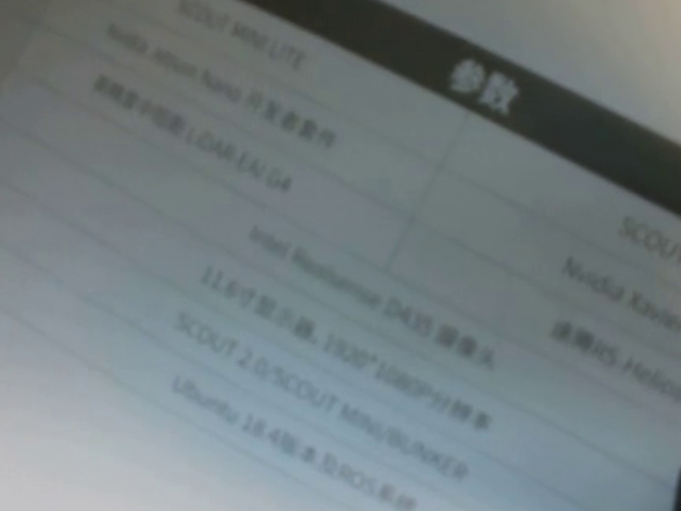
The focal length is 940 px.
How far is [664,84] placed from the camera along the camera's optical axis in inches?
5.15

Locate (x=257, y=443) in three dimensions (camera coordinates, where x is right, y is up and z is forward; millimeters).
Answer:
(-11, -26, 131)

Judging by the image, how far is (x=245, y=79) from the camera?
13.8cm

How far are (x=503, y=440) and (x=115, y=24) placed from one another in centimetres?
8.2

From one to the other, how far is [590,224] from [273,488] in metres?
0.057

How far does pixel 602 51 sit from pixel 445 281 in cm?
3.9

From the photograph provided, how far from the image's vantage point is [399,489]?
0.421ft

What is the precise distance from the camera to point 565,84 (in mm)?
133

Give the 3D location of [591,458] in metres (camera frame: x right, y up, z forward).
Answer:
(0.033, -0.027, 0.125)

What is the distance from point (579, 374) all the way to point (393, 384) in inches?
0.99

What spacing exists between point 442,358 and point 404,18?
4.9 centimetres

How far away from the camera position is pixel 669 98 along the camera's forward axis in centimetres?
13.1

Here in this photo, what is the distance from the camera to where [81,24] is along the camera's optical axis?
0.143 meters

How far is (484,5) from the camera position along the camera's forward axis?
0.446 feet

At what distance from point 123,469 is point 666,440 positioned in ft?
0.244

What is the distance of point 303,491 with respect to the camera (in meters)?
0.130

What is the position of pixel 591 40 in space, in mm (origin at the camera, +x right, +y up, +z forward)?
(35, 30, 133)

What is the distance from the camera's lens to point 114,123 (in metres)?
0.139
